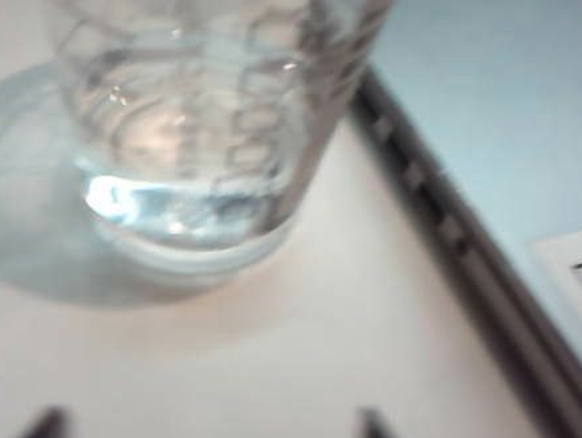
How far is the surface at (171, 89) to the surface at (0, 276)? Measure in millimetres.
71 millimetres.

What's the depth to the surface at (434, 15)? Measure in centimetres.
22.1 centimetres.

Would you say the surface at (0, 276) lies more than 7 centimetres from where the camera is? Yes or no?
Yes.

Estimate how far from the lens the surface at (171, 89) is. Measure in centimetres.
10.0 centimetres.

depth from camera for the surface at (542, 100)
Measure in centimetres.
19.5 centimetres.

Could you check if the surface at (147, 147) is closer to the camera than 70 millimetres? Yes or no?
No.

